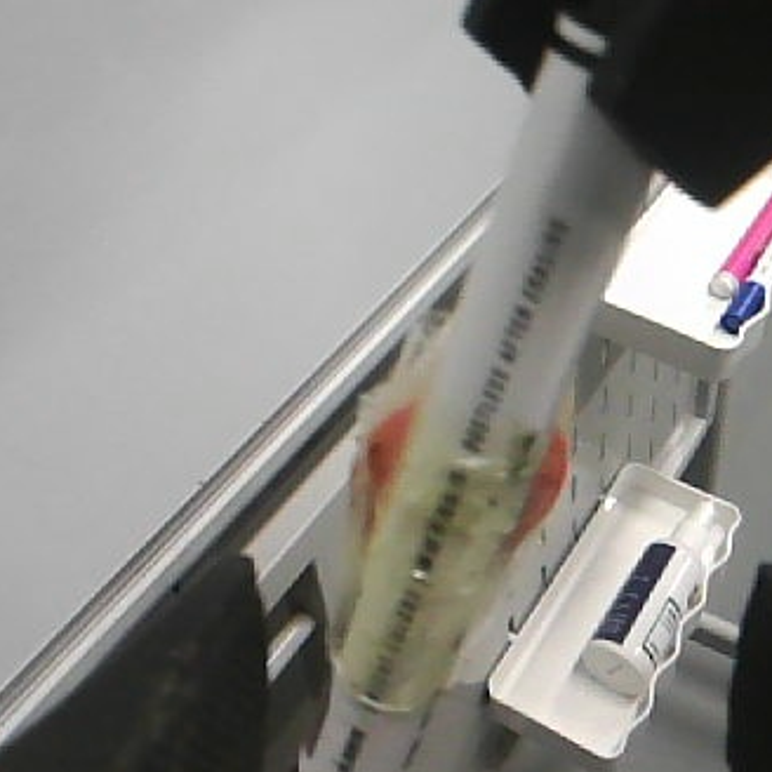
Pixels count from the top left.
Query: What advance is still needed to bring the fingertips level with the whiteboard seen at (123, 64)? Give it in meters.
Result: About 0.170 m along the axis.
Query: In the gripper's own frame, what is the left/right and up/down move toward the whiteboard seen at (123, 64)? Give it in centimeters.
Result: Move 8.3 cm to the left and 3.2 cm up.
